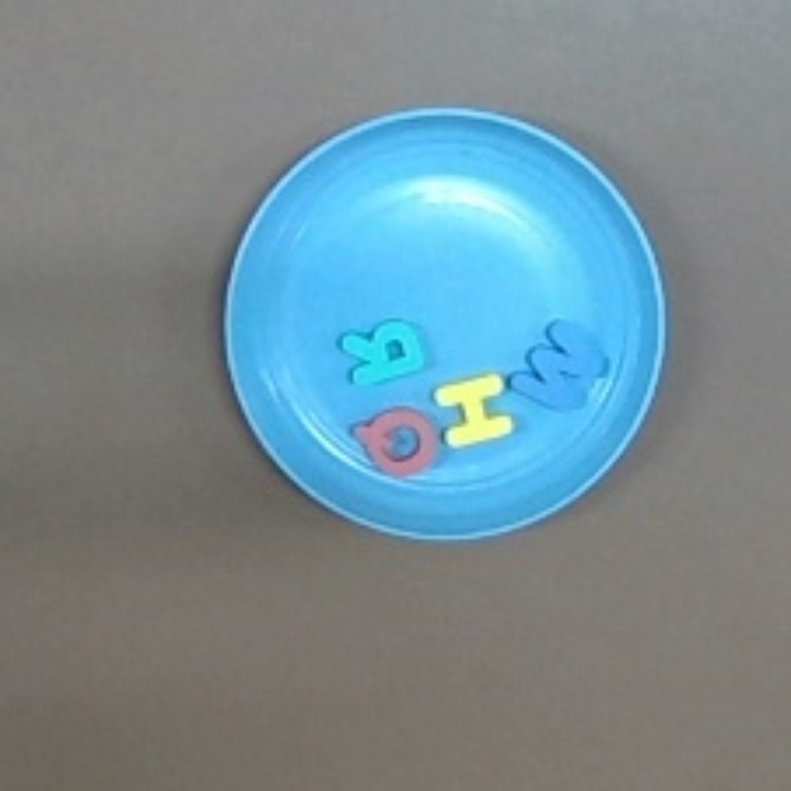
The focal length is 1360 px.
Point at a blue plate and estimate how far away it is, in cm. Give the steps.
Pixel: (442, 285)
Endpoints: (229, 323), (663, 323)
Span in the image = 663 - 229 = 434 px
True span ≈ 19.6 cm
Depth = focal length · true span / span in the image = 1360 · 19.6 / 434 = 61.4 cm
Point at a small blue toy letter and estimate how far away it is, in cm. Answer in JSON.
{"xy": [386, 355], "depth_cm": 62.8}
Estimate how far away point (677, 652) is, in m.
0.666
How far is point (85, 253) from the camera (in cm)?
62.9
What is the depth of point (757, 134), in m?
0.616
